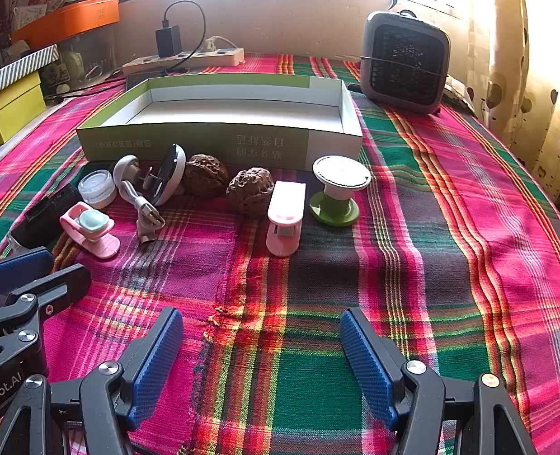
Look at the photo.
**Which is closer to the camera if you compare the surface at <272, 414> and the surface at <266, 218>?**
surface at <272, 414>

**Out of the surface at <273, 142> and the surface at <341, 96>, which one is the farther away?**
surface at <341, 96>

**Which is the far one, the surface at <427, 213> or the surface at <457, 277>?**
surface at <427, 213>

**distance from camera to the surface at <162, 124>, in cm? Just the number.**
18.6

**I'd like to know the distance between the surface at <273, 142> and the surface at <162, 124>. In cm, please. Just the number.**
8.5

**Give an estimate of the distance between the surface at <341, 96> and the surface at <427, 213>. In cm, please. Just the number.**
16.6

